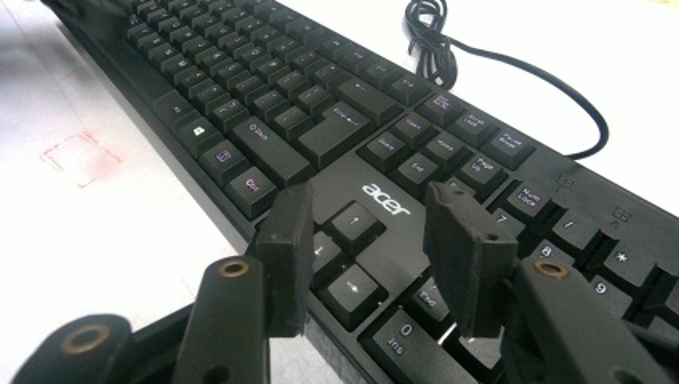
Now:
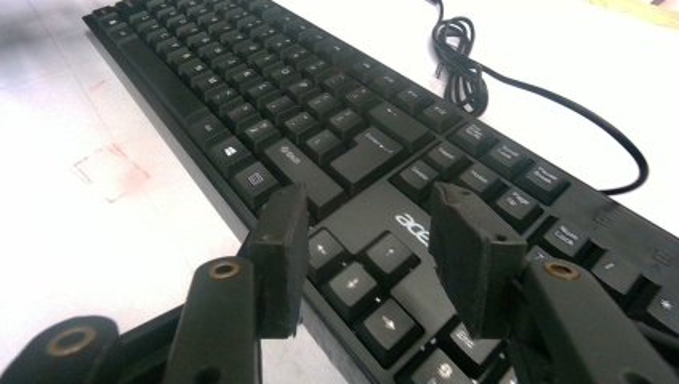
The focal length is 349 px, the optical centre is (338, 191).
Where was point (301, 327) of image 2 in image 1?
hidden
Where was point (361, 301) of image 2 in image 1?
[325, 268]
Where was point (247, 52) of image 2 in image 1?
[217, 34]
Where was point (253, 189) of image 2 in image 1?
[221, 166]
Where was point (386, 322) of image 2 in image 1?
[350, 286]
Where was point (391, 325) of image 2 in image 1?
[354, 289]
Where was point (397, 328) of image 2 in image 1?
[361, 292]
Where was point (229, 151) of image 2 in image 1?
[198, 130]
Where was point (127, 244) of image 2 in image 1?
[98, 226]
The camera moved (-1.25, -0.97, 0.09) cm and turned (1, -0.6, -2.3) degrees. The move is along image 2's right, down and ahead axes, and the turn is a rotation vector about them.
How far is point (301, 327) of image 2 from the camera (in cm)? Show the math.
In image 1: hidden, so can't triangulate
Estimated depth: about 13.7 cm
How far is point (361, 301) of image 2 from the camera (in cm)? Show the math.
In image 1: (325, 268)
Lens distortion: small
With the camera's turn undone = (325, 268) rotated by (-1, 0.6, 2.3) degrees = (325, 274)
Shift in x = 325 - 361 = -36 px
Pixels from centre = 325 - 338 = -13 px
Depth = (focal length * move right - pixels from centre * move ahead) / shift = (349 * (-1.25) - (-13) * 0.09) / (-36) = (-436.25 - (-1.17)) / (-36) = -435.08 / (-36) = 12.1 cm
